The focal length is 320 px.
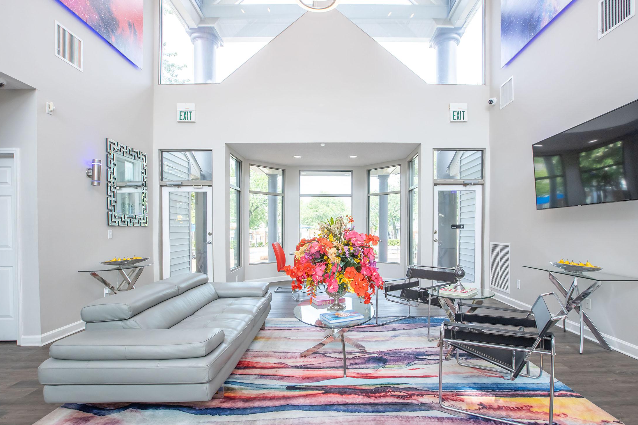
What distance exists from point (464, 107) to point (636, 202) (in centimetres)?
309

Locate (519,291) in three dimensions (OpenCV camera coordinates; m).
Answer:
(2.88, 1.14, 4.67)

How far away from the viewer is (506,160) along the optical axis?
4.98 metres

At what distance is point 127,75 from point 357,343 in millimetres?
4859

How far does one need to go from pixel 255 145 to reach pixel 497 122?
4017 mm

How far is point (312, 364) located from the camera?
279 cm

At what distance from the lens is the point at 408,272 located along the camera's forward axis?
14.1 ft

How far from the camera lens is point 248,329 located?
9.14ft

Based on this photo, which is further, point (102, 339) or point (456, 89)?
point (456, 89)

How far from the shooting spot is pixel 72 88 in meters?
3.71

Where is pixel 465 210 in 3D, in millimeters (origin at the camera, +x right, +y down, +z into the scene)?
(2495, -32, 5524)

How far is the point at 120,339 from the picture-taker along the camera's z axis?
6.63 ft

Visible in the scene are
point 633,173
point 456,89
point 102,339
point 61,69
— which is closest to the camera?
point 102,339

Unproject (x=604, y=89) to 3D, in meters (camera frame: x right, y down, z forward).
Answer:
(2.84, -1.23, 3.25)

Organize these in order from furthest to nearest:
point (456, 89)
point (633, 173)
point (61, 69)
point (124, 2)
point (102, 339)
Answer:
1. point (456, 89)
2. point (124, 2)
3. point (61, 69)
4. point (633, 173)
5. point (102, 339)

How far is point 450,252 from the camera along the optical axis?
558 cm

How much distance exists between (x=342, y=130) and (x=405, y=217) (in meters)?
2.39

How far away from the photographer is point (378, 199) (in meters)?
7.30

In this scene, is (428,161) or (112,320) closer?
(112,320)

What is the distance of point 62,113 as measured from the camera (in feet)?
11.7

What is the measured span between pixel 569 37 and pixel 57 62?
5.70 metres

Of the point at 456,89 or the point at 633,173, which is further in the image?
the point at 456,89

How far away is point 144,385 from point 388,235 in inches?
228
